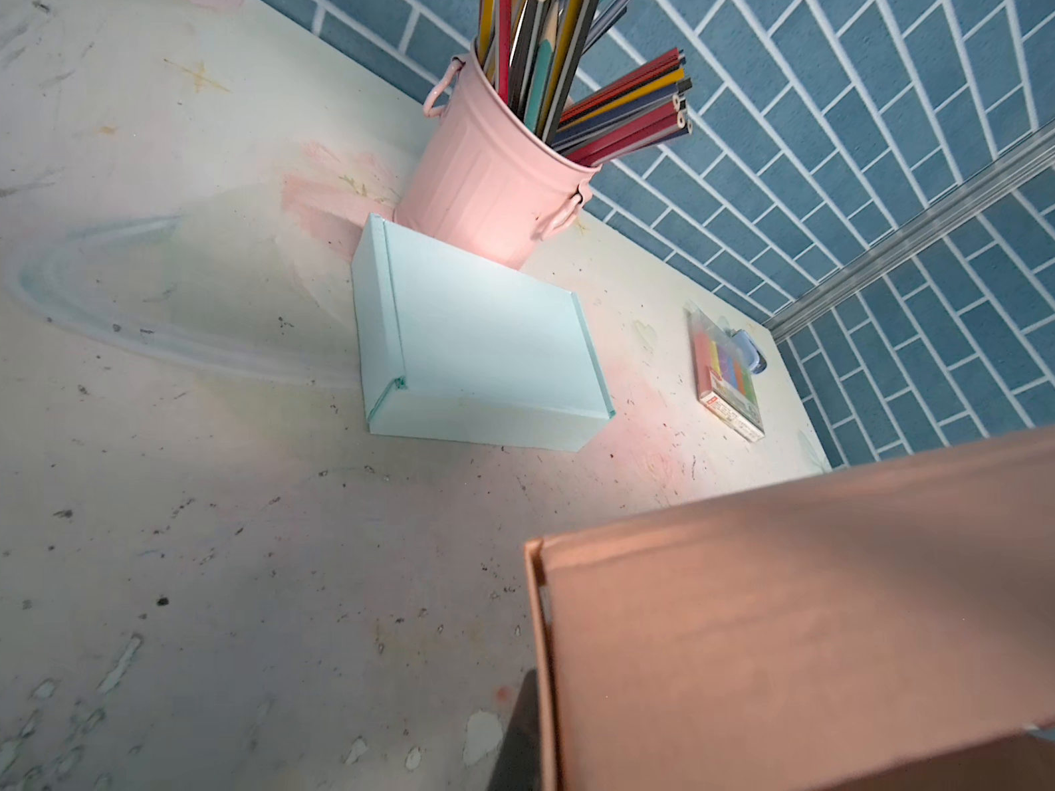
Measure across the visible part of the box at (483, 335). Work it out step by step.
True size ≈ 11.0 cm
Opposite edges: (474, 441), (490, 261)
Size in pixels = sqrt((490 - 474)^2 + (441 - 261)^2) = 181 px
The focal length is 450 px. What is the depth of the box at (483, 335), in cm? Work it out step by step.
Depth = focal length * true size / size in pixels = 450 * 11.0 / 181 = 27.3 cm
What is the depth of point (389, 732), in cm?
18.4
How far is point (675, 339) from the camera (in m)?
0.532
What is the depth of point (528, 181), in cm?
25.9
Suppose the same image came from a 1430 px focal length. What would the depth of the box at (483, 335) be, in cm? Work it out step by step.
Depth = focal length * true size / size in pixels = 1430 * 11.0 / 181 = 86.9 cm
